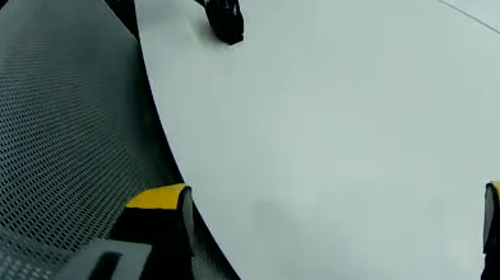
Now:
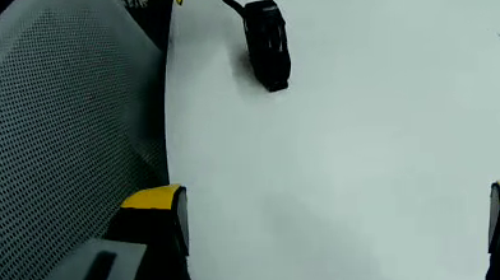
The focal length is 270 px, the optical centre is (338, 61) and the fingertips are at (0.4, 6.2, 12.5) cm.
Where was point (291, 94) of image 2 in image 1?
[249, 55]
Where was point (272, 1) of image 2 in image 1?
out of view
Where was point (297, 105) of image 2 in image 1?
[256, 65]
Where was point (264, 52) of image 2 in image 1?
[221, 14]
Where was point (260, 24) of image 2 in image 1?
out of view
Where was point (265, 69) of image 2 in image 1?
[223, 27]
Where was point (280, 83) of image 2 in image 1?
[237, 36]
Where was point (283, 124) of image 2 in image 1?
[246, 78]
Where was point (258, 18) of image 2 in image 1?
out of view
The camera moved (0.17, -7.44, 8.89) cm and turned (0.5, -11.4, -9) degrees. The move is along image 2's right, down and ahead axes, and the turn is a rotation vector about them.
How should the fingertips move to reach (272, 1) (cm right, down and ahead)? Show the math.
In image 1: out of view, so can't triangulate
Depth by eye ≈ 31.3 cm
Right of the camera ≈ -8.0 cm
Down from the camera ≈ -7.2 cm
Offset = (right, down, depth) - fingertips = (-8.0, -7.2, 31.3) - (0.4, 6.2, 12.5) = (-8.4, -13.4, 18.8) cm
Is that point where the fingertips would close? no
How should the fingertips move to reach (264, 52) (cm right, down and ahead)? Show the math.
In image 1: (221, 14)
Lens distortion: too large to triangulate
Depth by eye ≈ 28.8 cm
Right of the camera ≈ -8.1 cm
Down from the camera ≈ -1.0 cm
Offset = (right, down, depth) - fingertips = (-8.1, -1.0, 28.8) - (0.4, 6.2, 12.5) = (-8.5, -7.2, 16.3) cm
Is that point where the fingertips would close? no
